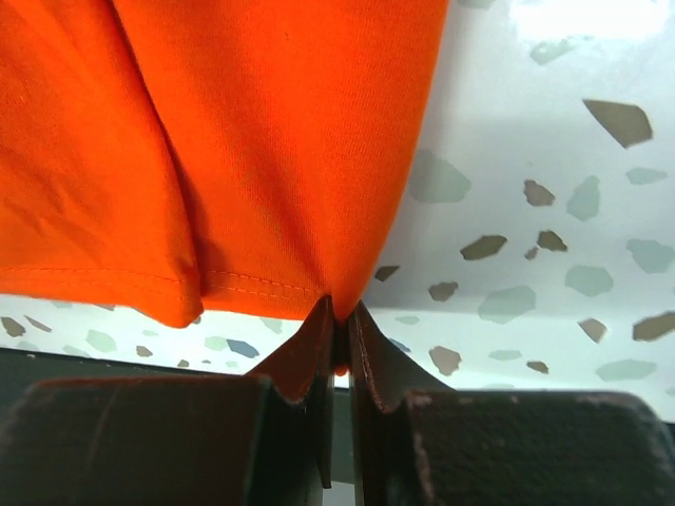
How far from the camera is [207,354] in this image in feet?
0.650

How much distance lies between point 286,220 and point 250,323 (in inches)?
2.55

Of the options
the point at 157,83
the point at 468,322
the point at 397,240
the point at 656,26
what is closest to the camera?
the point at 656,26

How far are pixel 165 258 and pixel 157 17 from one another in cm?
6.9

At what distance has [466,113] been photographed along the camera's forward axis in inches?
3.86

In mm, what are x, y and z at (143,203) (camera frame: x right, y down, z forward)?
(-60, -16, 122)

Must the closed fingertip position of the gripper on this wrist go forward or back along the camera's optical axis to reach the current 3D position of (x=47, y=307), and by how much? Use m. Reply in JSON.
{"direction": "forward", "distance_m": 0.043}

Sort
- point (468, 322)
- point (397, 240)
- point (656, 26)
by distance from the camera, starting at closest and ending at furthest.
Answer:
1. point (656, 26)
2. point (397, 240)
3. point (468, 322)

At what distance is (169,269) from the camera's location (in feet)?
0.438

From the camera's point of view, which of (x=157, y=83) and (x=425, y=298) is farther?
(x=425, y=298)

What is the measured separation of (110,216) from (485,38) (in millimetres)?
117

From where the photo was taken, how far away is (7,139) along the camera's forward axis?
0.118 metres

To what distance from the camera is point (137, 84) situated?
4.08 inches

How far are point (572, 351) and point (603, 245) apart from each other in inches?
2.07

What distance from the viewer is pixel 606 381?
161 millimetres

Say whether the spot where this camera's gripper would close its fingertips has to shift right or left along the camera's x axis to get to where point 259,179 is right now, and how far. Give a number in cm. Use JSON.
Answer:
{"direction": "left", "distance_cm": 2.3}

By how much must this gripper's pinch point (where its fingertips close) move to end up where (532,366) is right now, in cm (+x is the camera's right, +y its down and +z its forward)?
(7.5, 2.4, 1.3)

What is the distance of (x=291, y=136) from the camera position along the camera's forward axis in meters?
0.108

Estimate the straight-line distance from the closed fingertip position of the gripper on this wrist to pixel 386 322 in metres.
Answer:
0.020

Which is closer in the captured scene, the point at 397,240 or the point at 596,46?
the point at 596,46

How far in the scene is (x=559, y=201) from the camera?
0.361ft

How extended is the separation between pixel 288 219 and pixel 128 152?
48 mm

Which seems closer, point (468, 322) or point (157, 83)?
point (157, 83)

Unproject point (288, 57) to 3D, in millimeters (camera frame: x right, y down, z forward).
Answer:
(-13, -46, 94)

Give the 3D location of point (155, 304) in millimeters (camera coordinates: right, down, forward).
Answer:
(-67, 16, 145)

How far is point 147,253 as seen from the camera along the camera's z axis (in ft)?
0.439

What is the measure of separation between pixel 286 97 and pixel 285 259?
5.3 cm
